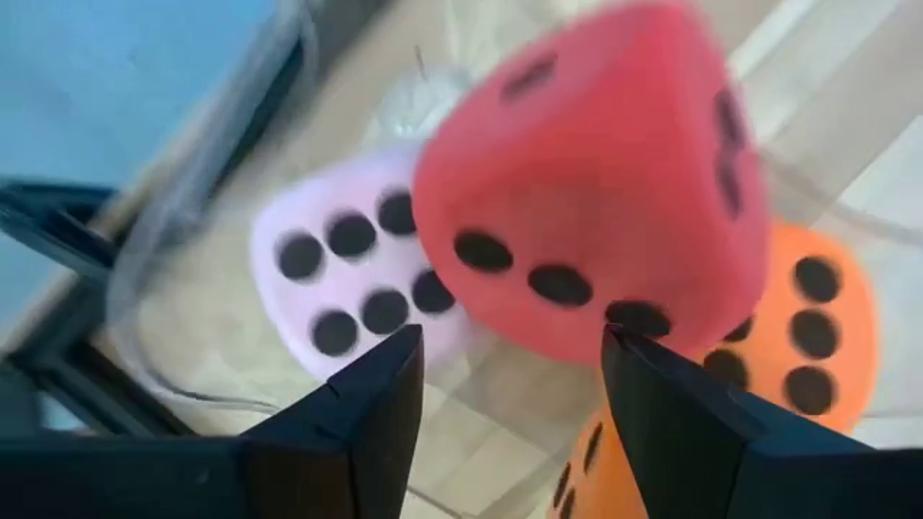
1. What is the depth gap between the gripper fingertips and the pale pink die at (x=354, y=274), along the approach direction only?
[A] 0.06 m [B] 0.02 m [C] 0.03 m [D] 0.04 m
A
2. The red die at (x=590, y=172) is the target. How far do I shift sideways and vertically to align?
[A] 0.02 m to the right and 0.04 m down [B] 0.02 m to the right and 0.04 m up
B
3. Looking at this photo, what's the depth of the red die at (x=590, y=172)?
[A] 0.10 m [B] 0.05 m
A
4. Should you shift left or right to be lined up with the pale pink die at (x=354, y=274)?
[A] right [B] left
B
